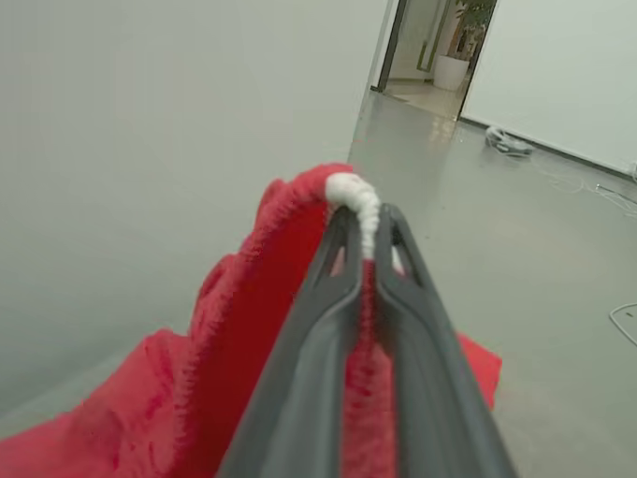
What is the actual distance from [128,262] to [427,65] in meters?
4.201

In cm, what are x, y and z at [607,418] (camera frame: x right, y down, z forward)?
(72.1, 44.9, 111.5)

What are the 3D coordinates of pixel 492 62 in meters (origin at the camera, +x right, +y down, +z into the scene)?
(1.381, -1.403, 3.398)

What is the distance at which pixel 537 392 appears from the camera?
1167mm

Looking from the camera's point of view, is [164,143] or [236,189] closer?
[164,143]

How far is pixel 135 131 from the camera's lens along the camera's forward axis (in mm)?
631

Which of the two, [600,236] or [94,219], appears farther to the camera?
[600,236]

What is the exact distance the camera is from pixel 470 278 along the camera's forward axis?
5.253 ft

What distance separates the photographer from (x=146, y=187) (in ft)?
2.271

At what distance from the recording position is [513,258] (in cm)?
178.5

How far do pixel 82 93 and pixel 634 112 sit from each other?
3.543m

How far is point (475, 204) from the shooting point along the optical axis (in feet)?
7.252

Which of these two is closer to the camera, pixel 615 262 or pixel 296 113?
pixel 296 113

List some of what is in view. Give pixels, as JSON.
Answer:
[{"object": "garment", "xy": [193, 405]}]

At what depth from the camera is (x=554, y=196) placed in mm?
2569

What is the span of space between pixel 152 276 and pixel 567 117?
133.62 inches

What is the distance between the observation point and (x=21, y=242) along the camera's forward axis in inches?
23.02

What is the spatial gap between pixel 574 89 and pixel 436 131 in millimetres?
1051
